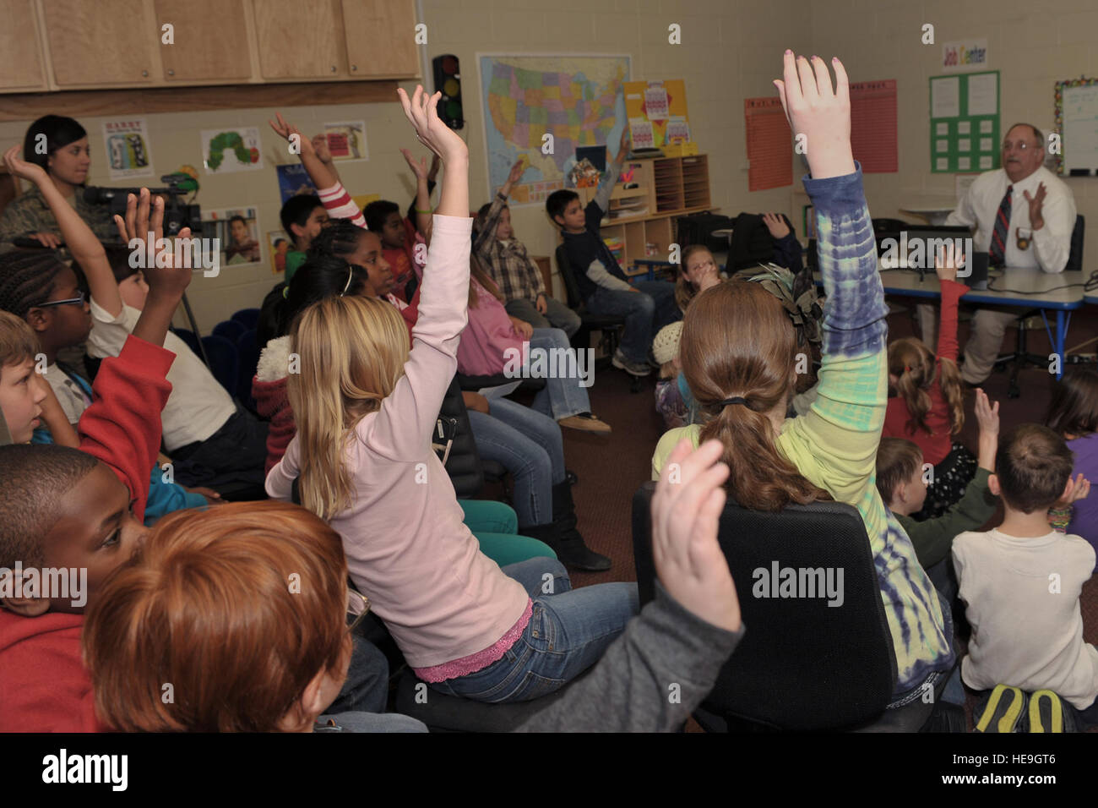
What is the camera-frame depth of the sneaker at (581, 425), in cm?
376.0
